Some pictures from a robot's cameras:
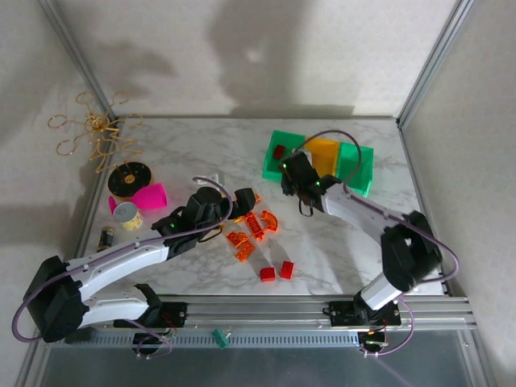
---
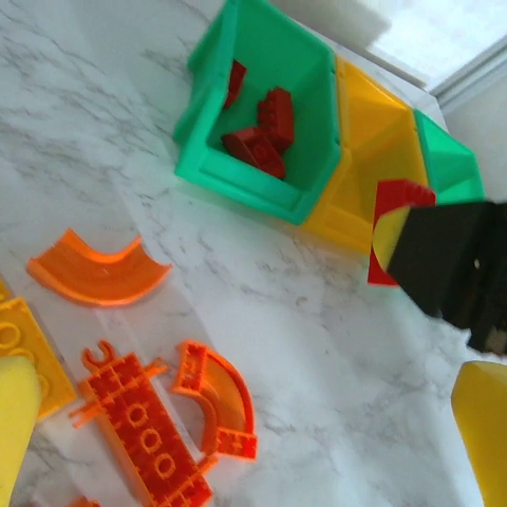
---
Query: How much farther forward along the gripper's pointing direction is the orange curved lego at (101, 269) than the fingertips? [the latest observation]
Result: Approx. 0.150 meters.
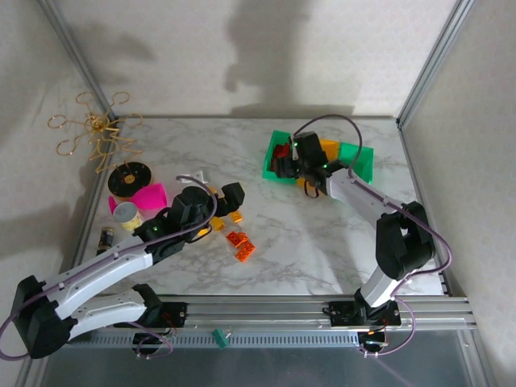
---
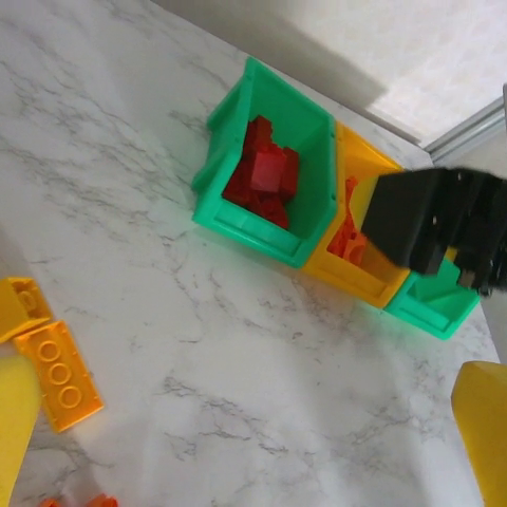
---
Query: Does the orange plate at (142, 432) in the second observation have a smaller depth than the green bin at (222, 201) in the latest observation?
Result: Yes.
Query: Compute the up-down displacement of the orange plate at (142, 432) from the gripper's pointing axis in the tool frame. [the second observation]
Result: Down: 0.128 meters.
